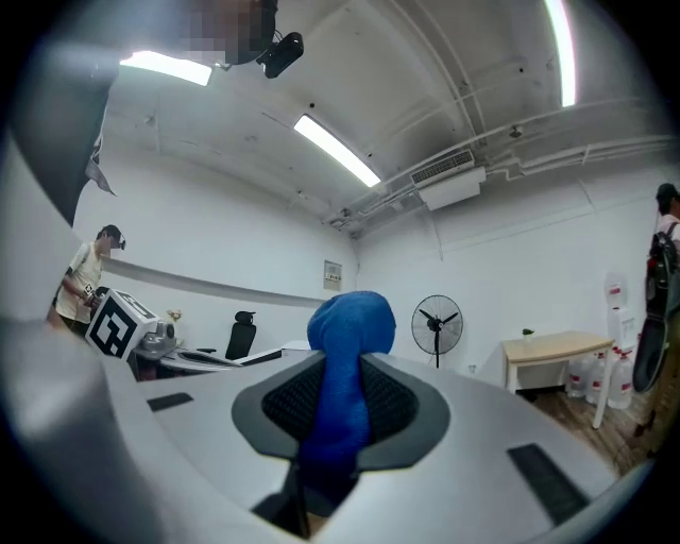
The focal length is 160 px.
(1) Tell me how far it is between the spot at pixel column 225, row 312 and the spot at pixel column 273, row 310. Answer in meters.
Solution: 0.69
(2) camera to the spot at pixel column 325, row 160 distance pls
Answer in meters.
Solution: 2.12
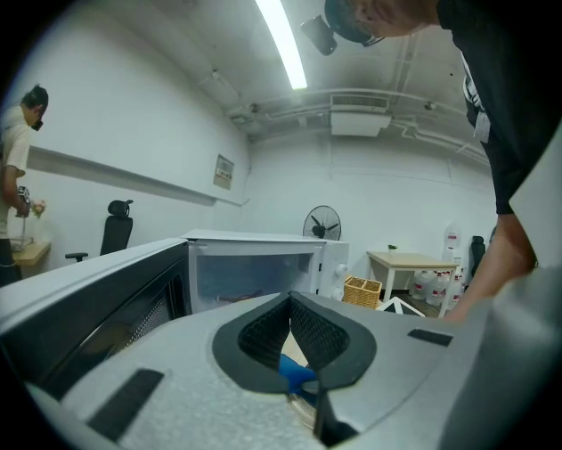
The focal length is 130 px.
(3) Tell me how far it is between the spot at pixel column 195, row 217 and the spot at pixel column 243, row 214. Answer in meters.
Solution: 1.05
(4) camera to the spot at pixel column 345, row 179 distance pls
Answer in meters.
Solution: 2.20
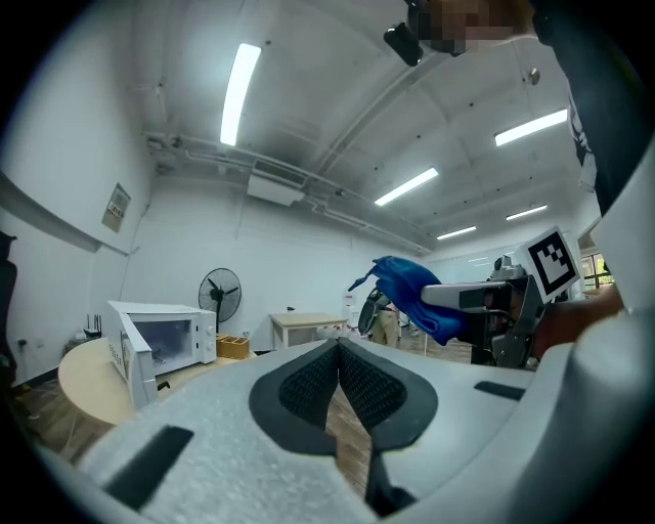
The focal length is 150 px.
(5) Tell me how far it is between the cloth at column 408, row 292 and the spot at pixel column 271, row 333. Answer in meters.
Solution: 2.85
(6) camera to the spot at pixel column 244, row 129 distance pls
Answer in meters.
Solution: 1.75
